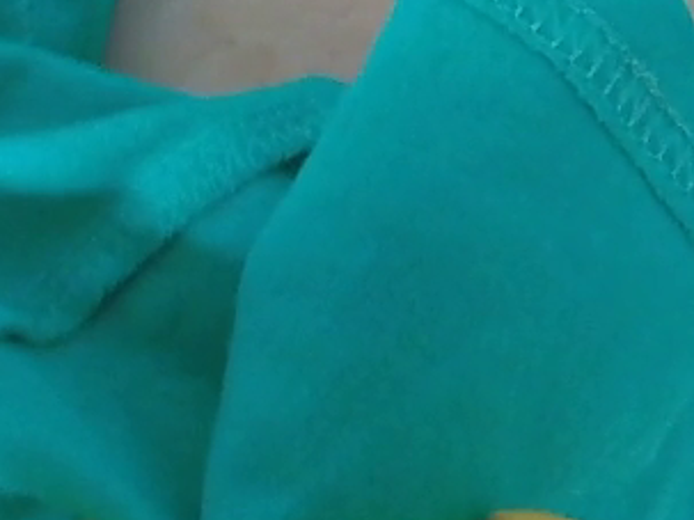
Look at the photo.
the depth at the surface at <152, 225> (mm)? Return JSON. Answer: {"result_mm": 109}
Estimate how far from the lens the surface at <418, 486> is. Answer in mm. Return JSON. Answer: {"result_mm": 92}
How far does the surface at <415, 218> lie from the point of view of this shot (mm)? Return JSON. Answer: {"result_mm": 95}
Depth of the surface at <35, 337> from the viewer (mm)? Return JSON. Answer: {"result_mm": 99}
